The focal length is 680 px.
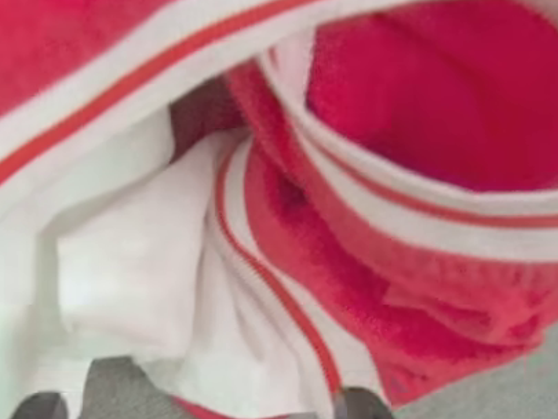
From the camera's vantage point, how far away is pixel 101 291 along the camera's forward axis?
0.124 meters

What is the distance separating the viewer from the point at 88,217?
0.413 feet

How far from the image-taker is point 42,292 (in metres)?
0.121

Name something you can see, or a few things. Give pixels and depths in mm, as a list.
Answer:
- white fabric (134, 290): 128 mm

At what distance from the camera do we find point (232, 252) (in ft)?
0.455

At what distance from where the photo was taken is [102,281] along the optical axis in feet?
0.407

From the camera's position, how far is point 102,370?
0.166 metres
